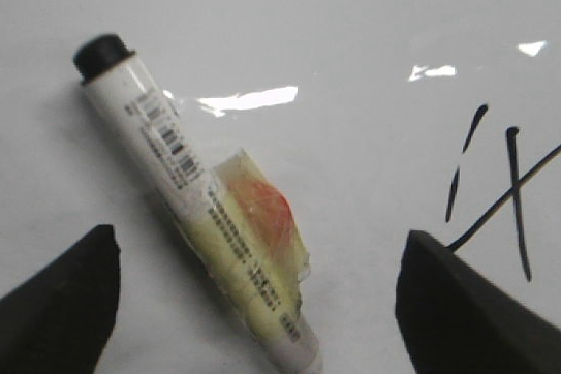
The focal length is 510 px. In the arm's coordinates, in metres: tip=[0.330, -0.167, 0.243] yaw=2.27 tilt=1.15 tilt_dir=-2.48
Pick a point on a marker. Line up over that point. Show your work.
Marker: at (212, 217)
Where the gripper would land: (244, 324)
Offset right in the image ~ -0.011 m
Offset up in the image ~ 0.017 m
Image right, in the arm's axes = (cos(yaw), sin(yaw)) = (cos(2.27), sin(2.27)) = (-0.644, 0.765)
Image up, in the arm's axes = (-sin(yaw), cos(yaw)) = (-0.765, -0.644)
Move = offset right * image right + offset up * image up = -0.011 * (-0.644, 0.765) + 0.017 * (-0.765, -0.644) = (-0.006, -0.019) m
Goal = tip + move = (0.330, -0.167) + (-0.006, -0.019) = (0.324, -0.186) m
Length of the move = sqrt((-0.006)**2 + (-0.019)**2) = 0.01992 m
Lined up before moving (within 0.02 m)? 0.01992 < 0.02, so yes
